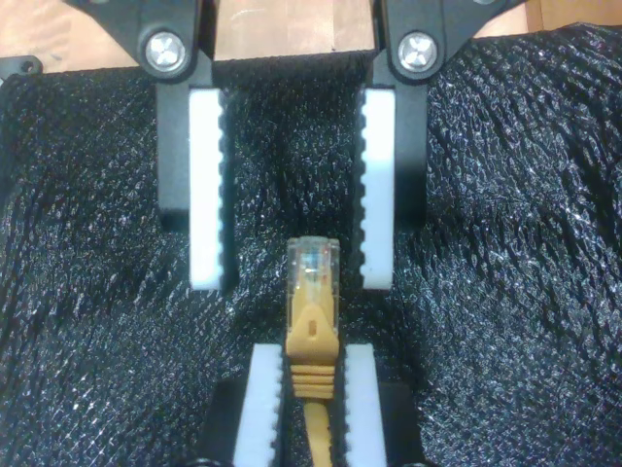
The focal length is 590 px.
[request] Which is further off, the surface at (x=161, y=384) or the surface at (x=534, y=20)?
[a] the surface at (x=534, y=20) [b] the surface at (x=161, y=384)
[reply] a
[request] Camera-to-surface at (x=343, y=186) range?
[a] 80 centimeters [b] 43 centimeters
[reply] b
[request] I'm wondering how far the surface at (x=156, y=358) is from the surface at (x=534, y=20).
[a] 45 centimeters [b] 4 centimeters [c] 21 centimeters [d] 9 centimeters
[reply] a
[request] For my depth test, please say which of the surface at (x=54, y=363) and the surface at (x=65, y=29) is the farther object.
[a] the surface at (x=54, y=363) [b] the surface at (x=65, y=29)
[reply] b
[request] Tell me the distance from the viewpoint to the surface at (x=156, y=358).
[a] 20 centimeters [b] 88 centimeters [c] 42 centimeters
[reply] c
